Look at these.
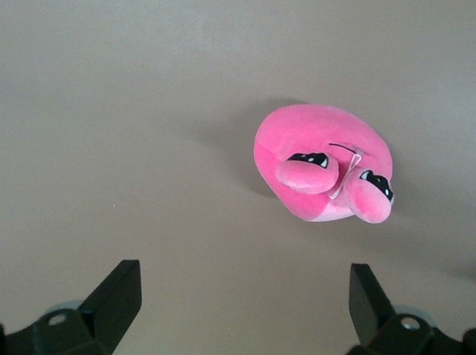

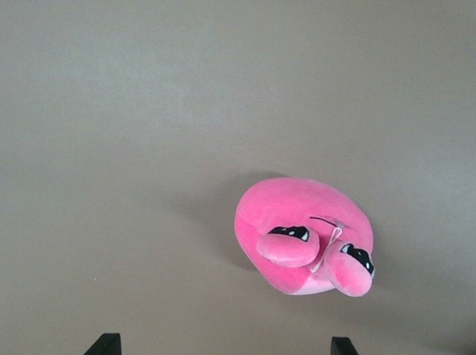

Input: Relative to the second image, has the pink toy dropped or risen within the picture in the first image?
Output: Risen
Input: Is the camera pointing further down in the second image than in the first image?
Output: No
